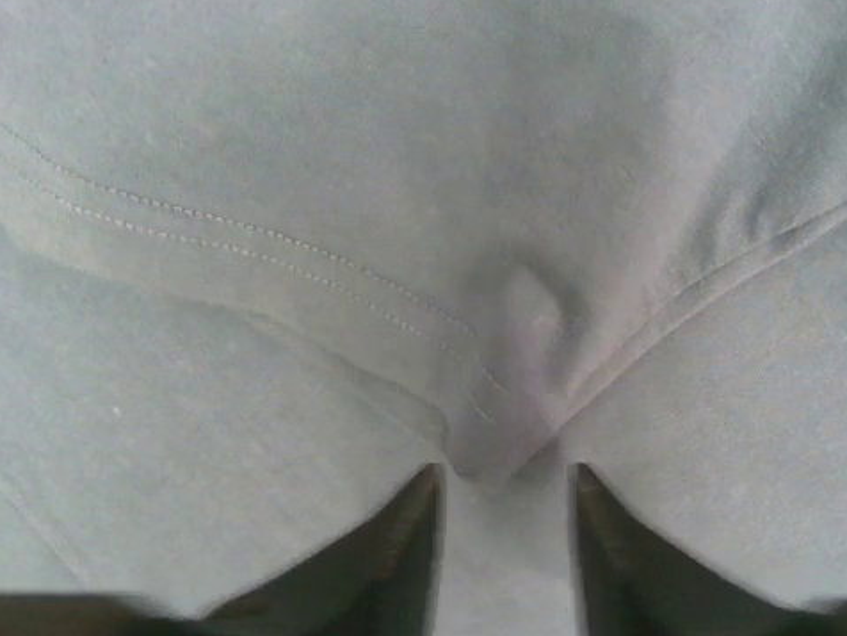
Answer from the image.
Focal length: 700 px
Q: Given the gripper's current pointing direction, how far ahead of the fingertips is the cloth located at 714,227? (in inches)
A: 1.2 in.
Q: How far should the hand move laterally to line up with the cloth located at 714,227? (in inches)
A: Right: 1.6 in.
